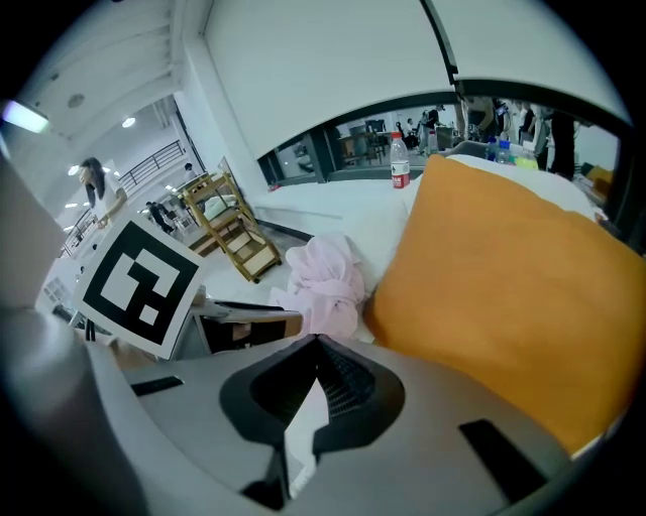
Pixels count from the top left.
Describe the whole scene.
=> A wide-angle view from a gripper shows a large orange cushion on the right, a crumpled pale pink cloth in the middle and a clear bottle with a red cap behind them. On the left are a black-and-white square marker, a wooden ladder-like frame and a person with long dark hair. A long window in the back wall looks into another room with people in it.
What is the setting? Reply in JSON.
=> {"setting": "bright indoor space with white walls, ceiling lights and a window into another room"}
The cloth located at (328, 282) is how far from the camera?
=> 273 mm
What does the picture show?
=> A gripper's fisheye view of a bright indoor space with an orange cushion, a crumpled pink cloth, a red-capped bottle and a black-and-white marker.
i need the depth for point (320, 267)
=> 304 mm
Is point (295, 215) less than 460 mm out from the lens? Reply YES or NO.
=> NO
